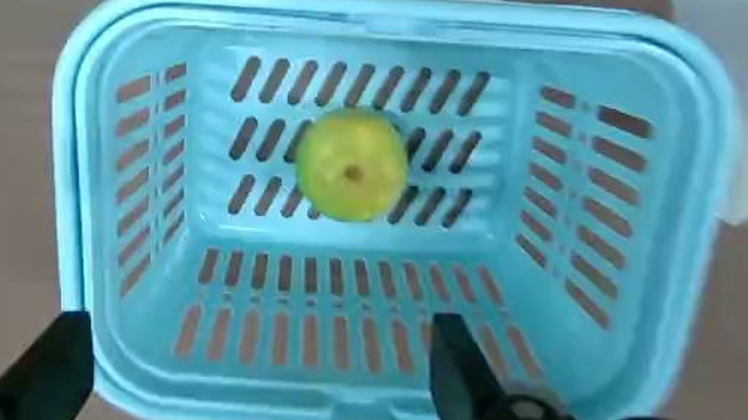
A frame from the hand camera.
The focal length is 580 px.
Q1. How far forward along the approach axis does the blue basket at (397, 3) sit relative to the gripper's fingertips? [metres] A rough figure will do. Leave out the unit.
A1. 0.12

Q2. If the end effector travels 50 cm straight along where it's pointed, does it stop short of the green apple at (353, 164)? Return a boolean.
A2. False

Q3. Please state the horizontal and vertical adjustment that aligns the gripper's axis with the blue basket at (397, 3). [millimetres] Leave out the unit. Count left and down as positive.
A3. [-52, -96]

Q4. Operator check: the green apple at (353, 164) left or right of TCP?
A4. right

